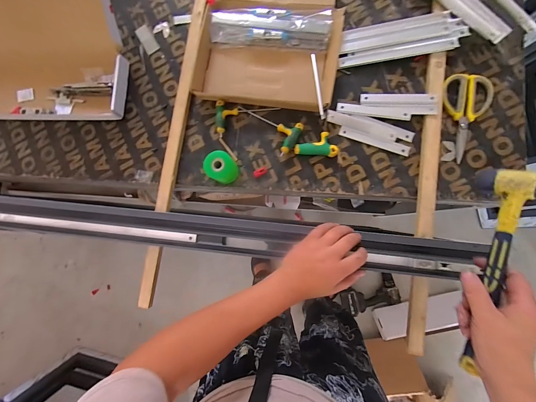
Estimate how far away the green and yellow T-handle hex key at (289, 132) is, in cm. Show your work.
Edge pixels: (238, 109), (303, 126)
Actual span ≈ 13.4 cm
Apparent span = √((303 − 238)² + (126 − 109)²) = 67 px
Focal length ≈ 260 px
Distance = focal length × actual span / apparent span = 260 × 13.4 / 67 = 52.0 cm
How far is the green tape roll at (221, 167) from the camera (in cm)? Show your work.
Edge pixels: (202, 167), (238, 167)
Actual span ≈ 7.1 cm
Apparent span = 238 − 202 = 36 px
Distance = focal length × actual span / apparent span = 260 × 7.1 / 36 = 51.3 cm
